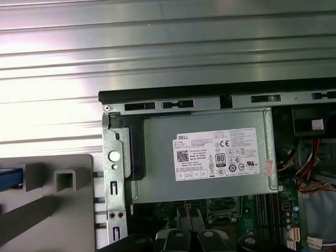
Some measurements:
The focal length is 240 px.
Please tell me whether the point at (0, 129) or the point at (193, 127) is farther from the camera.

Depth comparison of the point at (0, 129) and the point at (193, 127): the farther is the point at (0, 129).

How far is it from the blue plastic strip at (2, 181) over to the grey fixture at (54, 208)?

distance from the blue plastic strip at (2, 181) to the grey fixture at (54, 208) is roughly 0.095 m

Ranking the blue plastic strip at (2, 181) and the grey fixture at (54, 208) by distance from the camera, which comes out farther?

In this photo, of the blue plastic strip at (2, 181) and the grey fixture at (54, 208), the more distant one is the grey fixture.

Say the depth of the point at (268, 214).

The depth of the point at (268, 214) is 0.345 m.

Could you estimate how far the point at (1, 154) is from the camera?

Looking through the camera, the point at (1, 154) is about 0.376 m away.

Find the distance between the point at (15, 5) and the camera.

In camera coordinates, the point at (15, 5) has a depth of 0.391 m.

